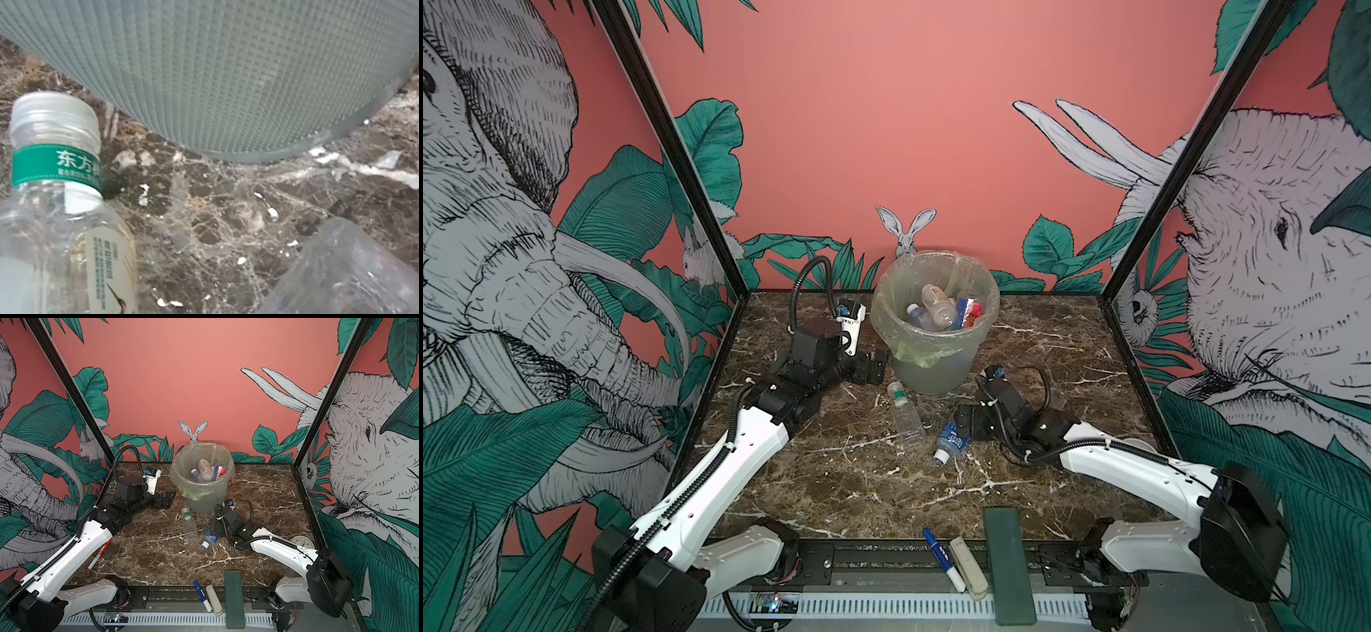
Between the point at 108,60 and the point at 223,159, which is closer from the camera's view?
the point at 108,60

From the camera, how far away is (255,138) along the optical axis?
0.649 ft

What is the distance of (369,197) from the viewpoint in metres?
0.197

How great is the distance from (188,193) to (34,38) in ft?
0.375

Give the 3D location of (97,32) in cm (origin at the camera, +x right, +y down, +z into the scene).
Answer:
(-3.0, -3.2, 14.1)

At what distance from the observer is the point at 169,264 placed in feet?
0.777

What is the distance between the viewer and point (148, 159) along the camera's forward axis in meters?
0.267

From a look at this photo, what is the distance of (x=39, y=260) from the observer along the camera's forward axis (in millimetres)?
201

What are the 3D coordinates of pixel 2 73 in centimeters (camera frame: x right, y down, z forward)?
(-13.2, -4.8, 34.7)

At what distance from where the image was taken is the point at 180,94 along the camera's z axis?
169 mm

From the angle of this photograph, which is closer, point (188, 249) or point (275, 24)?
point (275, 24)

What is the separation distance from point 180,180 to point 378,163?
113 millimetres

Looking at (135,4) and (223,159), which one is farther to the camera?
(223,159)

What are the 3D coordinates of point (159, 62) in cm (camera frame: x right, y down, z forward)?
(-1.4, -2.8, 15.3)

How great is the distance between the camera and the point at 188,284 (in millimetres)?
227

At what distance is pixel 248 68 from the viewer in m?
0.153

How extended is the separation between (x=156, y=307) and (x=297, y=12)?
16.2cm

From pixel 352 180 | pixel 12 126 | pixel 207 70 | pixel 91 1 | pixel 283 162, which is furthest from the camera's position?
pixel 12 126

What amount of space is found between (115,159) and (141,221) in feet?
0.142

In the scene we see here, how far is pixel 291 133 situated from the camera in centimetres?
19.6

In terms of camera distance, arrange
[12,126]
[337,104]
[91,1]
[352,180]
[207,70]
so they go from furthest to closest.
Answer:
[12,126] → [352,180] → [337,104] → [207,70] → [91,1]

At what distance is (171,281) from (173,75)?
116 mm
